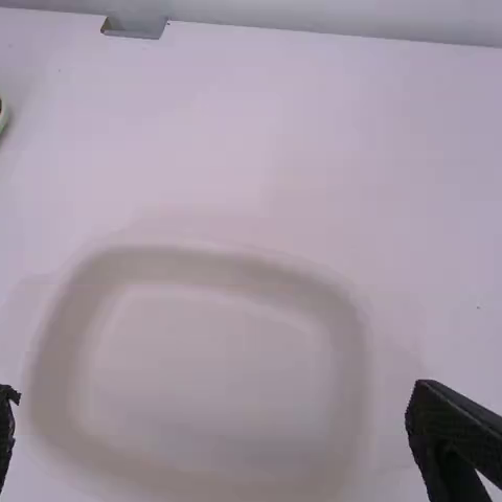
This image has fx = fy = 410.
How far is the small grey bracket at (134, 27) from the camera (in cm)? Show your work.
True size ≈ 6.6 cm
Edges: (103, 27), (164, 28)
Size in pixels = √((164 − 103)² + (28 − 27)²) = 61 px
Distance = focal length × true size / size in pixels = 410 × 6.6 / 61 = 44.4 cm
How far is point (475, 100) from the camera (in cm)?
34.8
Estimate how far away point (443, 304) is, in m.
0.269
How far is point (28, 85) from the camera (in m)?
0.388
